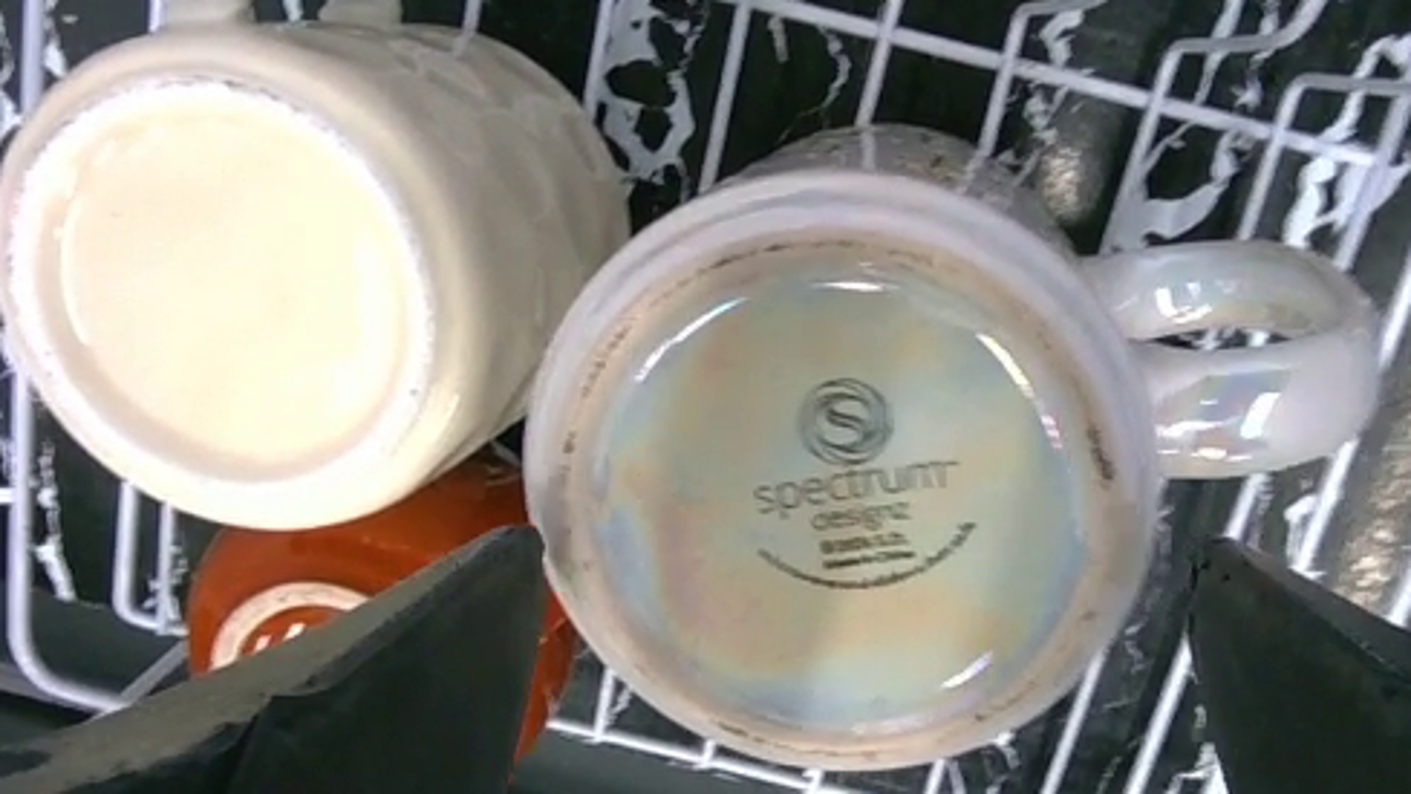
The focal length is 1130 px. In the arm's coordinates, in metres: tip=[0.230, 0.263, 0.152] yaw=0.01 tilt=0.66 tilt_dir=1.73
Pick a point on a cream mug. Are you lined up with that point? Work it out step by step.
Cream mug: at (855, 437)
Spot straight below the gripper: (861, 556)
Error right in the image ≈ 0.000 m
Error up in the image ≈ 0.016 m
Image right, in the arm's axes = (cos(yaw), sin(yaw)) = (cos(0.01), sin(0.01)) = (1.000, 0.010)
Image up, in the arm's axes = (-sin(yaw), cos(yaw)) = (-0.010, 1.000)
Move = error right · image right + error up · image up = 0.000 · (1.000, 0.010) + 0.016 · (-0.010, 1.000) = (0.000, 0.016) m
Goal = tip + move = (0.230, 0.263) + (0.000, 0.016) = (0.230, 0.279) m
Distance to move = √(0.000² + 0.016²) = 0.016 m
Lined up (within 0.02 m)? 0.016 < 0.02, so yes
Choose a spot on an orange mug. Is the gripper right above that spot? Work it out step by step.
Orange mug: at (266, 587)
Spot straight below the gripper: (861, 556)
Error right in the image ≈ -0.126 m
Error up in the image ≈ -0.030 m
Image right, in the arm's axes = (cos(yaw), sin(yaw)) = (cos(0.01), sin(0.01)) = (1.000, 0.010)
Image up, in the arm's axes = (-sin(yaw), cos(yaw)) = (-0.010, 1.000)
Move = error right · image right + error up · image up = -0.126 · (1.000, 0.010) + (-0.030) · (-0.010, 1.000) = (-0.126, -0.031) m
Goal = tip + move = (0.230, 0.263) + (-0.126, -0.031) = (0.104, 0.232) m
Distance to move = √((-0.126)² + (-0.031)²) = 0.130 m
Lined up (within 0.02 m)? 0.130 ≥ 0.02, so no
